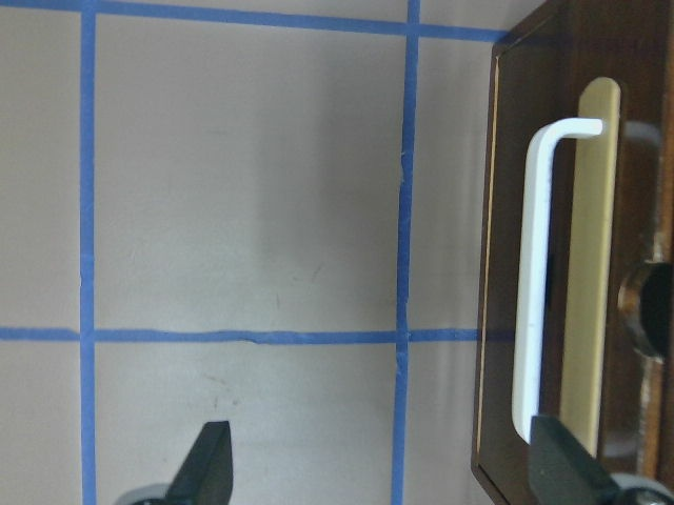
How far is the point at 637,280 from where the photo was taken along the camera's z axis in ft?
0.747

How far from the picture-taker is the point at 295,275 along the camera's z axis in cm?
39.1

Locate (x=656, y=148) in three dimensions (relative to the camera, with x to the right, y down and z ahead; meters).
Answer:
(0.139, -0.046, 0.219)

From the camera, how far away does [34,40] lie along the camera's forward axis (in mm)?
346

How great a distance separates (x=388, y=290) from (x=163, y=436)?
0.214m

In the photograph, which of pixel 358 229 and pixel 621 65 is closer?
pixel 621 65

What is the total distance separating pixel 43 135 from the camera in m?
0.354

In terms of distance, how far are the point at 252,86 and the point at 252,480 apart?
0.315m

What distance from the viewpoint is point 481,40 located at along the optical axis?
387 mm

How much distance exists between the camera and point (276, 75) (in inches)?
14.57

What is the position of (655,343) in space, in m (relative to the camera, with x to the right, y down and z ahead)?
(0.139, 0.041, 0.220)

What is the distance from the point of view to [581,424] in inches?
9.96

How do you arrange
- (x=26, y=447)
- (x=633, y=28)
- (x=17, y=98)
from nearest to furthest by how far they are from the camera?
(x=633, y=28) → (x=17, y=98) → (x=26, y=447)

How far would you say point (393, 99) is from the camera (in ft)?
1.258

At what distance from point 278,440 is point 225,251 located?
16.1cm

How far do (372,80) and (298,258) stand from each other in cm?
14.9

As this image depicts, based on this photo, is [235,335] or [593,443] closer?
[593,443]

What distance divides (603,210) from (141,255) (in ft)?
1.023

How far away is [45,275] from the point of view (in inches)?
14.43

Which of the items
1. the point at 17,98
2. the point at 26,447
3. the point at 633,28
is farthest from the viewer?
the point at 26,447

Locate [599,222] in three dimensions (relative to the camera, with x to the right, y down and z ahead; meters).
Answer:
(0.126, -0.014, 0.243)

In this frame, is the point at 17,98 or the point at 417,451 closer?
the point at 17,98

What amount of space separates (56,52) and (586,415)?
0.410 meters
